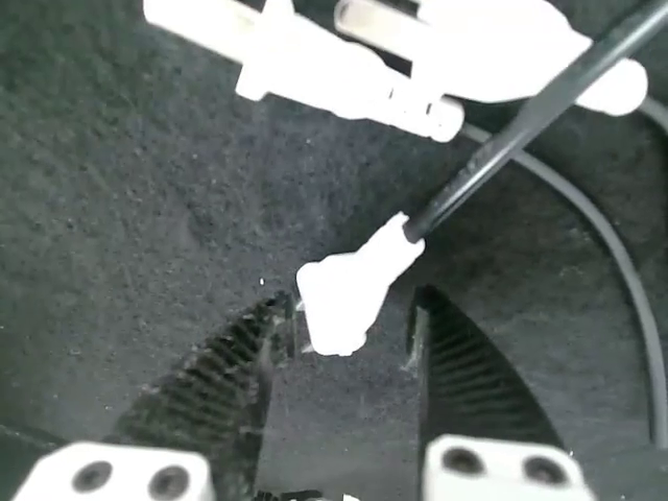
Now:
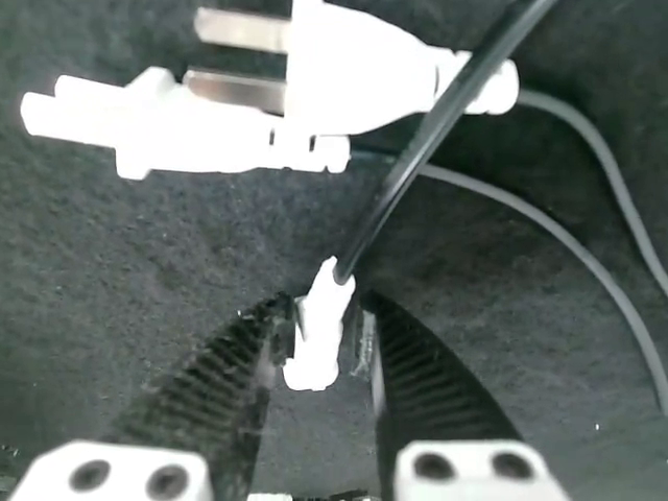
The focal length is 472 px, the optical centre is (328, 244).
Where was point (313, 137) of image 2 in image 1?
[430, 103]
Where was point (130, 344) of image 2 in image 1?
[130, 298]
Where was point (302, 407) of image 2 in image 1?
[292, 394]
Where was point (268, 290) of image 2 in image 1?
[303, 260]
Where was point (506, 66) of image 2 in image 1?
[635, 68]
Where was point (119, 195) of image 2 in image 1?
[182, 126]
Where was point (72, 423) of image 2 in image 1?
[28, 377]
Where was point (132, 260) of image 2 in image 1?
[167, 202]
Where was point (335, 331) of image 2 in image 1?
[372, 313]
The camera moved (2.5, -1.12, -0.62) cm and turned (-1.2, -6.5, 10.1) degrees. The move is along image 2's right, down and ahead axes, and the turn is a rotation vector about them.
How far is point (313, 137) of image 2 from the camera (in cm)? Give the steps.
Same point in image 1: (430, 103)
Lens distortion: small
With the camera's turn undone = (430, 103) rotated by (1.2, 6.5, -10.1) degrees = (460, 67)
Shift in x = 460 − 313 = 147 px
Pixels from centre = 460 − 328 = 132 px
Depth = (focal length × move right − pixels from centre × move ahead) / shift = (472 × 2.5 − 132 × (-0.62)) / 147 = (1180 − (-81.84)) / 147 = 1261.84 / 147 = 8.6 cm
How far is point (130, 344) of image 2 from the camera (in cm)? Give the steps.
Same point in image 1: (130, 298)
Lens distortion: small
With the camera's turn undone = (130, 298) rotated by (1.2, 6.5, -10.1) degrees = (202, 314)
Shift in x = 202 − 130 = 72 px
Pixels from centre = 202 − 328 = -126 px
Depth = (focal length × move right − pixels from centre × move ahead) / shift = (472 × 2.5 − (-126) × (-0.62)) / 72 = (1180 − 78.12) / 72 = 1101.88 / 72 = 15.3 cm
